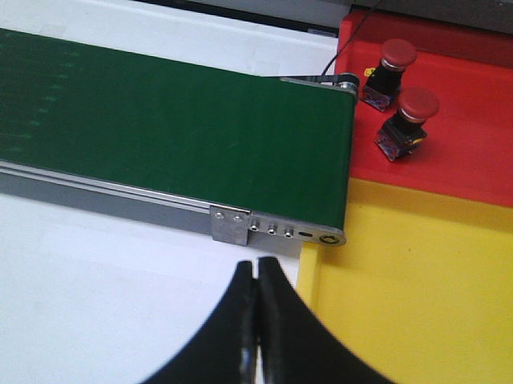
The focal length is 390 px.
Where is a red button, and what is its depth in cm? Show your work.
Location: (397, 51)
Edge pixels: (381, 53), (416, 53)
Apparent size = 416 - 381 = 35 px
Actual size ≈ 3.5 cm
Depth = focal length × actual size / apparent size = 390 × 3.5 / 35 = 39.0 cm
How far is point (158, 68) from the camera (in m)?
0.392
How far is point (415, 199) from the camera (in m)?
0.391
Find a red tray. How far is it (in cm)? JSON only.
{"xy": [463, 160], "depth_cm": 44.1}
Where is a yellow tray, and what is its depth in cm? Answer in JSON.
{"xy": [415, 292], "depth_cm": 36.2}
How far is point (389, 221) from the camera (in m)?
0.397
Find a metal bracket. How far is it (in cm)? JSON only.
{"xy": [228, 222], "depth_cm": 33.5}
